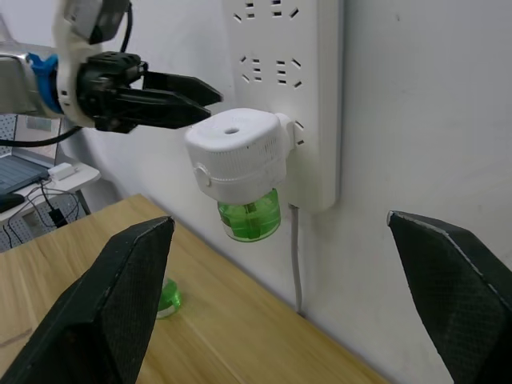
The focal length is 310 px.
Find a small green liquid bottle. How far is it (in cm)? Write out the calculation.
Position in the image: (170, 304)
Edges: (167, 316), (174, 282)
Span in pixels = sqrt((174 - 167)^2 + (316 - 282)^2) = 35 px
Real span: about 4.3 cm
Depth = focal length * real span / span in pixels = 310 * 4.3 / 35 = 38.1 cm
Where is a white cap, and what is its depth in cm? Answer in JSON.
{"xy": [238, 148], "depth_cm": 17.0}
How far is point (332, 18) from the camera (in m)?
0.18
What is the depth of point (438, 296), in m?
0.08
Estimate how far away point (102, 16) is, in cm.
21.7
